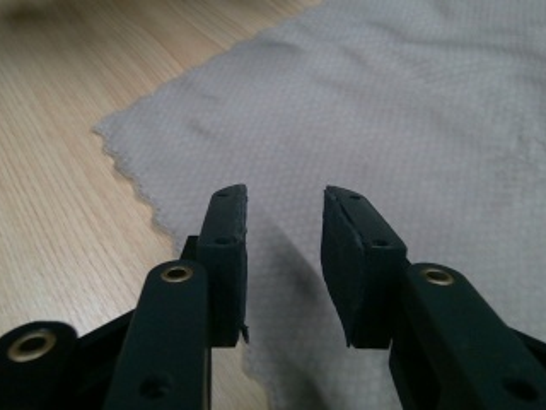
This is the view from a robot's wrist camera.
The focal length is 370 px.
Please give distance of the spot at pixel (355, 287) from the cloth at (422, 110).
My estimate is 10.5 centimetres.
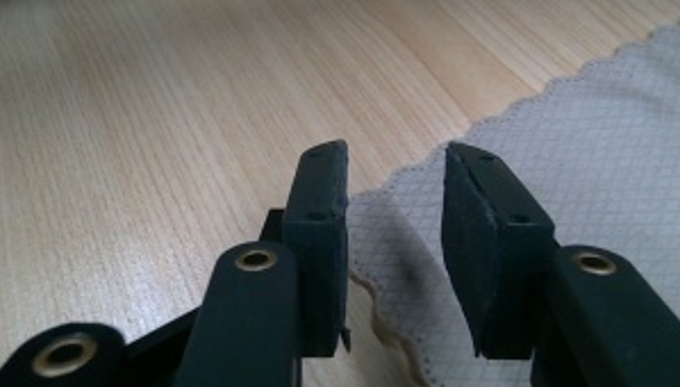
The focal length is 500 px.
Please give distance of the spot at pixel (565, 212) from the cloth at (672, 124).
My estimate is 4.4 centimetres.
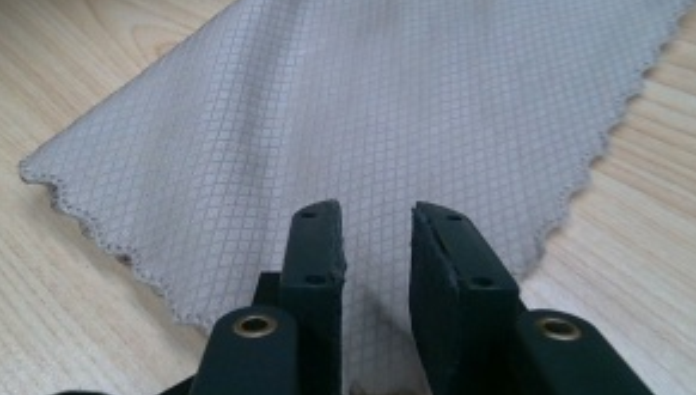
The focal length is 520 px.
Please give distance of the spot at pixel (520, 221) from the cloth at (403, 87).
My estimate is 5.6 centimetres.
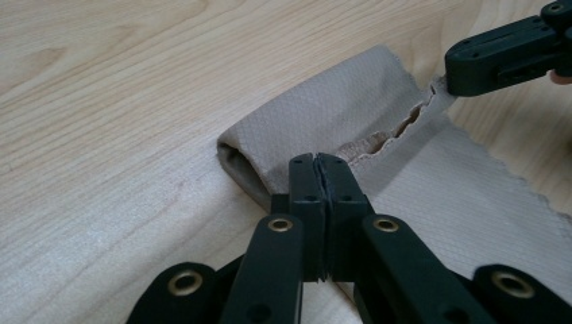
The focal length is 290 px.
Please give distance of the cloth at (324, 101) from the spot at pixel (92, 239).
My estimate is 10.6 centimetres.
